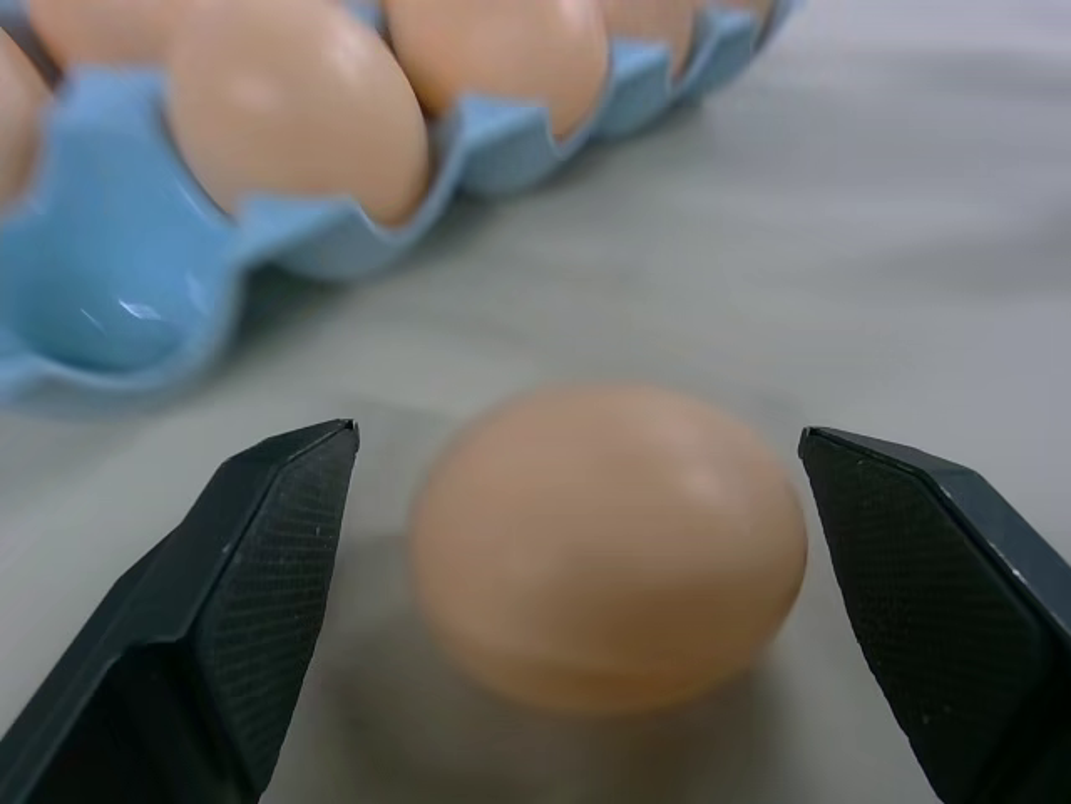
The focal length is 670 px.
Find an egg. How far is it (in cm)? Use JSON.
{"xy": [608, 535], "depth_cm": 7.6}
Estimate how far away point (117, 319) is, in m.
0.120
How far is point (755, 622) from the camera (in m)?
0.079
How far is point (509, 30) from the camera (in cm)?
12.8
